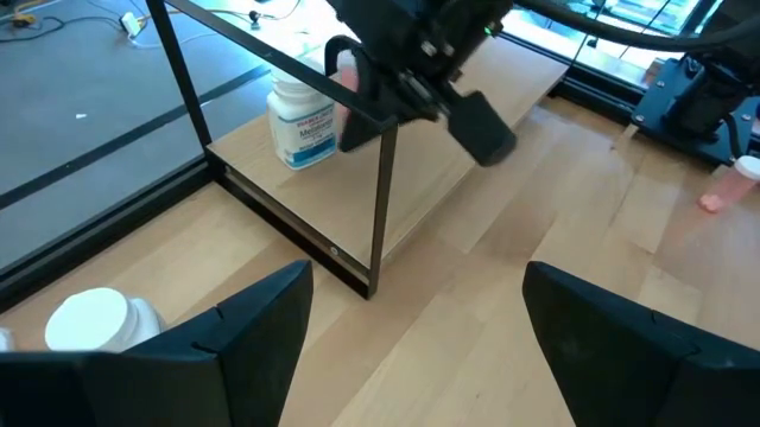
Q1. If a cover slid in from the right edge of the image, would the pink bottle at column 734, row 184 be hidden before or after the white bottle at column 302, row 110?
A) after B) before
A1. B)

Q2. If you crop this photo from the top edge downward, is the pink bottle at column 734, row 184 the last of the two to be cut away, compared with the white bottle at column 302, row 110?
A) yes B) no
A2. A)

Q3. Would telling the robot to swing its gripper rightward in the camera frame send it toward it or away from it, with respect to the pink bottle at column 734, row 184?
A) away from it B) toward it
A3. B)

